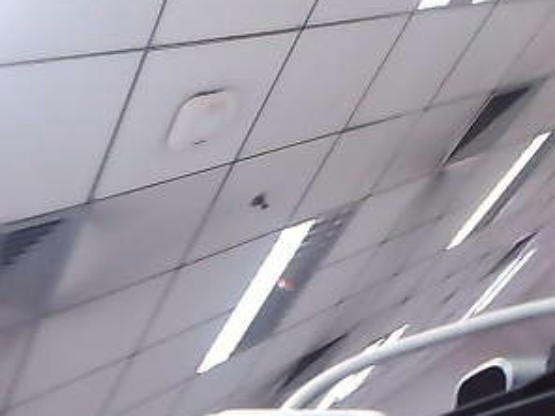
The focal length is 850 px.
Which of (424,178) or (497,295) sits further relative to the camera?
(497,295)

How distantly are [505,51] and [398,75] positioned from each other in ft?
2.486

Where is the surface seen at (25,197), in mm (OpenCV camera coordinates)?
(-677, -29, 2384)

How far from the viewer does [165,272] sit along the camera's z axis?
10.812 feet

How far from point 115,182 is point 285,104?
640 millimetres

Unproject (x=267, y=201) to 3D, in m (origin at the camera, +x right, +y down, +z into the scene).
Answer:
(-0.040, -0.026, 3.365)

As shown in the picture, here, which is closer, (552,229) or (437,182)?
(437,182)

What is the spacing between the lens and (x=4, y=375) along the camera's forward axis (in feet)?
10.210

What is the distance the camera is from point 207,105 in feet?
8.524

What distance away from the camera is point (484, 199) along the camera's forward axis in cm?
530.5

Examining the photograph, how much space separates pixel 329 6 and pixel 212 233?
1085 millimetres

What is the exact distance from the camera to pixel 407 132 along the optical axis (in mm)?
3728

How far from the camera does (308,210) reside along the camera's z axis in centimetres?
369.1

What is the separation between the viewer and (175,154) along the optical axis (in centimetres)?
268.6

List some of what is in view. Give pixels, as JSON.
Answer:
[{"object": "cable", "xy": [529, 308]}]

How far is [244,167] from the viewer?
3037 mm

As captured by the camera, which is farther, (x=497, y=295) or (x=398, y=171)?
(x=497, y=295)

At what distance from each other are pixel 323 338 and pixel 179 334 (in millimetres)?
1679
